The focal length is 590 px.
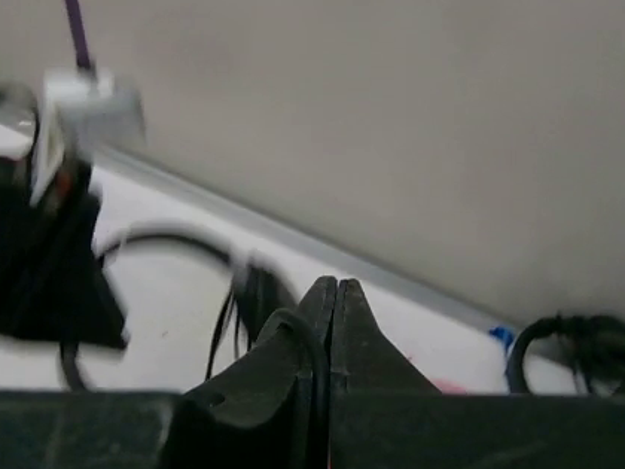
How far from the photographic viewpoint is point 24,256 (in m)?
0.320

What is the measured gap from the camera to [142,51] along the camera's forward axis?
0.729 m

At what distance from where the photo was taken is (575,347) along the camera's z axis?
68.0 centimetres

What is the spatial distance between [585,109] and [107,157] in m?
0.607

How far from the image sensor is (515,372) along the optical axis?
64.9cm

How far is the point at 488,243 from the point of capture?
68.5 centimetres

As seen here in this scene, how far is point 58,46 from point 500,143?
0.580m

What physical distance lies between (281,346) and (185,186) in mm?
729

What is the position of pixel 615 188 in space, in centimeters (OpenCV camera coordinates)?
(31.1, -4.7, 57.5)

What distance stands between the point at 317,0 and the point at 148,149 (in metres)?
0.359

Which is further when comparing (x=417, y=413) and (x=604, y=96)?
(x=604, y=96)

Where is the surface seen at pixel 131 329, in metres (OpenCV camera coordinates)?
(-0.188, 0.099, 0.630)

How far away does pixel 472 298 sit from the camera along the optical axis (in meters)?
0.747

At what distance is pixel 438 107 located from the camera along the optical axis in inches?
23.82

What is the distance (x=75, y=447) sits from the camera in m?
0.033

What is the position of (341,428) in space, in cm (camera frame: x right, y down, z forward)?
(0.2, 1.1, 3.3)

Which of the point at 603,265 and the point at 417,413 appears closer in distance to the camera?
the point at 417,413

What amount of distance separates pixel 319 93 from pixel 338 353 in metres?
0.591

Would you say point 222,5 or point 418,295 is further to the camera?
point 418,295

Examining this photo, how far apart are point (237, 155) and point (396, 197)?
0.217 metres

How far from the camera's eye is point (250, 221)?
778 mm

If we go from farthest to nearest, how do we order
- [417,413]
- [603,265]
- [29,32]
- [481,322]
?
[29,32] > [481,322] > [603,265] > [417,413]

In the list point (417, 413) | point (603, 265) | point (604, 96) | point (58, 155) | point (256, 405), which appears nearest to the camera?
point (417, 413)
